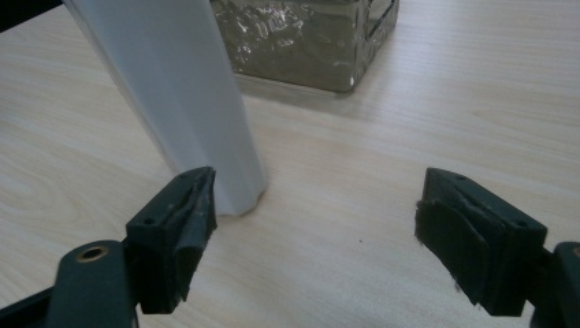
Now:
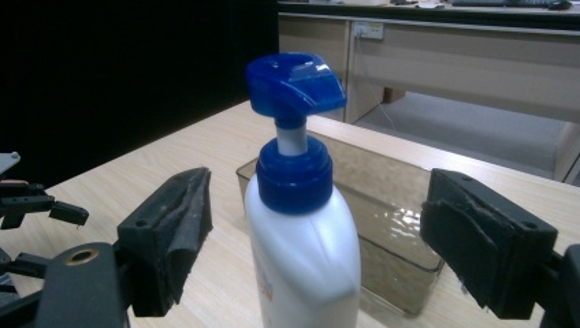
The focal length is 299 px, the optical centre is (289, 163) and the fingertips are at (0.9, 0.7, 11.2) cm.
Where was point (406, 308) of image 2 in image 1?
[337, 88]
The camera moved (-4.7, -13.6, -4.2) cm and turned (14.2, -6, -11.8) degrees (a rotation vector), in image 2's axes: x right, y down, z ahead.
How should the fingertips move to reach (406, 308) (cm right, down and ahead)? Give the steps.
Same point in image 1: (337, 88)
Lens distortion: small
With the camera's turn undone = (337, 88) rotated by (-14.2, 6, 11.8) degrees = (375, 177)
Shift in y = 177 − 308 = -131 px
Pixels from centre = 177 − 163 = 14 px
Depth = (focal length × move down − pixels from centre × move ahead) ÷ shift = (299 × (-13.6) − 14 × (-4.2)) ÷ (-131) = (-4066.4 − (-58.8)) ÷ (-131) = -4007.6 ÷ (-131) = 30.6 cm
Right of the camera ≈ 12.1 cm
Down from the camera ≈ 15.0 cm
Offset = (right, down, depth) − fingertips = (12.1, 15.0, 30.6) − (0.9, 0.7, 11.2) = (11.2, 14.3, 19.4) cm
Between the fingers? no
